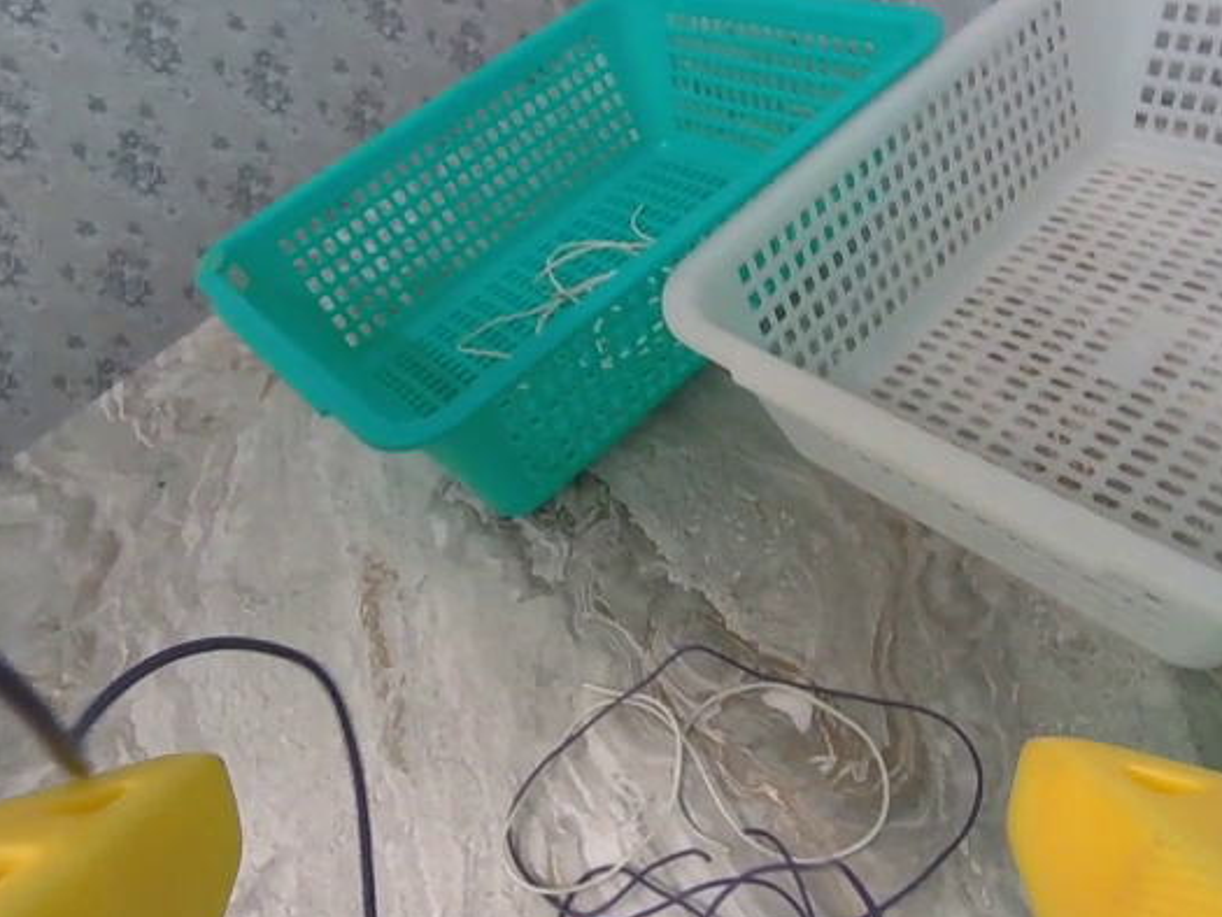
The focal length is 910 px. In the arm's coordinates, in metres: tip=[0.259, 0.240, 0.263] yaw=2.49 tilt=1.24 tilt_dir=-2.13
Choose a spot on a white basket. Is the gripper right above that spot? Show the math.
White basket: at (1041, 303)
Where the gripper would land: below the image
Gap right in the image ~ 0.158 m
Gap up in the image ~ 0.322 m
Image right, in the arm's axes = (cos(yaw), sin(yaw)) = (cos(2.49), sin(2.49)) = (-0.795, 0.606)
Image up, in the arm's axes = (-sin(yaw), cos(yaw)) = (-0.606, -0.795)
Move = gap right * image right + gap up * image up = 0.158 * (-0.795, 0.606) + 0.322 * (-0.606, -0.795) = (-0.321, -0.160) m
New position = tip + move = (0.259, 0.240) + (-0.321, -0.160) = (-0.062, 0.080) m
Length of the move = sqrt((-0.321)**2 + (-0.160)**2) = 0.359 m
Lined up (within 0.02 m)? 0.359 >= 0.02, so no
